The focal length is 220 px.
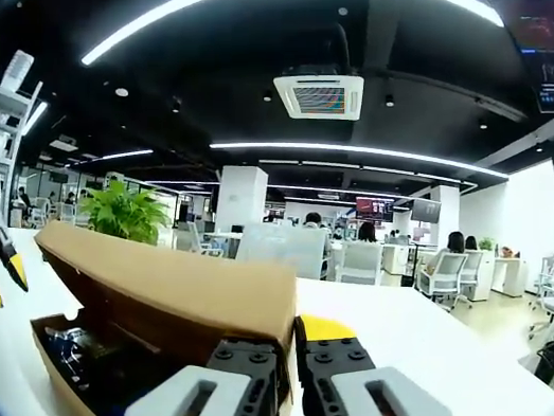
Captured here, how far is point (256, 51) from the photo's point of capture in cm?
190.6

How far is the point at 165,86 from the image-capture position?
7.991 ft

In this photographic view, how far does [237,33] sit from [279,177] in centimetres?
389.2

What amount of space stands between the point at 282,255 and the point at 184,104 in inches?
114.82

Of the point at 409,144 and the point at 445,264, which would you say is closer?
the point at 445,264

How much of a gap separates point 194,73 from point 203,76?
0.437 feet

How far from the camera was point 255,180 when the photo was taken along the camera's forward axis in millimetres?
5084

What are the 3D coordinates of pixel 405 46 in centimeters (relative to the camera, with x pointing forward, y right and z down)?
(149.0, 125.0, -162.2)

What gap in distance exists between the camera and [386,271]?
4948mm

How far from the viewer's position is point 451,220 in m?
4.497

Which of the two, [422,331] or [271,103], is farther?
[271,103]

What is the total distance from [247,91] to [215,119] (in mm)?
944

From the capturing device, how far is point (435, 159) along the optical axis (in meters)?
3.554

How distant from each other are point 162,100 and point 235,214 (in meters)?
2.995

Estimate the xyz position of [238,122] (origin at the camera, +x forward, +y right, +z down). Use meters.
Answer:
(3.452, -0.628, -1.414)

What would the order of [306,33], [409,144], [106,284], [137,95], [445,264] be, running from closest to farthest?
[106,284], [306,33], [445,264], [137,95], [409,144]

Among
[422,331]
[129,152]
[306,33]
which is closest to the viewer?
[422,331]

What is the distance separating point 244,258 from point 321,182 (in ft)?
14.691

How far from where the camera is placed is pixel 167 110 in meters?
3.045

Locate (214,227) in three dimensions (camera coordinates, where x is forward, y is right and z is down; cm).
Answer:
(507.2, -146.0, 44.1)

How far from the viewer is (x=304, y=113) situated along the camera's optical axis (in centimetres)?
276.5

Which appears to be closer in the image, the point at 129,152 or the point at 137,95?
the point at 137,95

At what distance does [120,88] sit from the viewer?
2.290 m
